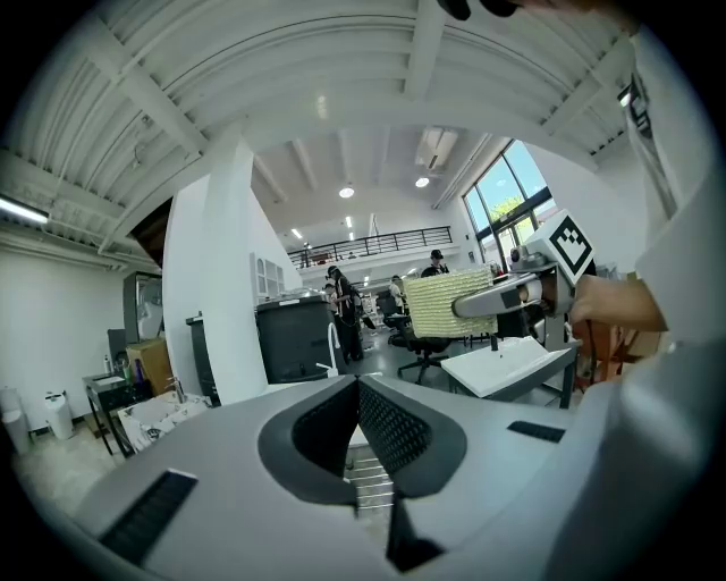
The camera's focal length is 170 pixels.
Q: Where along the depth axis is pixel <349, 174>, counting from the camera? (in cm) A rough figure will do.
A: approx. 569 centimetres
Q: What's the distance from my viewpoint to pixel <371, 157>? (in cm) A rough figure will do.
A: approx. 495 centimetres
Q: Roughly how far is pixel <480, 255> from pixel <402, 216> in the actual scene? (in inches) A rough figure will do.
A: approx. 140 inches
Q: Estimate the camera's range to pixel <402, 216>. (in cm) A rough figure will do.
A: approx. 687 centimetres
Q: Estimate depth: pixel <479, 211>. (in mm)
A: approx. 5311 millimetres
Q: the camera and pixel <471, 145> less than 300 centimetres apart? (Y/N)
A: N
